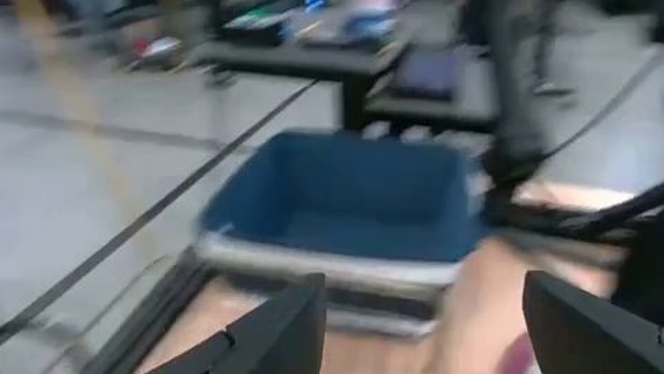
camera-to-point x=625, y=103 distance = 3.4 meters
camera proximity point x=258, y=94 vs point x=148, y=196 = point x=148, y=196
further back: point x=219, y=260 or point x=60, y=144 = point x=60, y=144
d(point x=148, y=196, point x=179, y=13) = 2.7 meters
